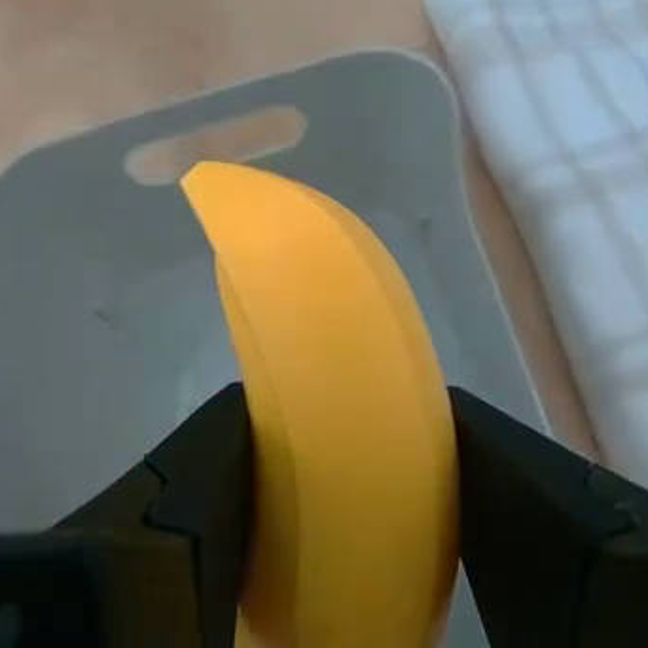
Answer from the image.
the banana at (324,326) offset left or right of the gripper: 7 mm left
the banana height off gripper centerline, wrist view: 23 mm up
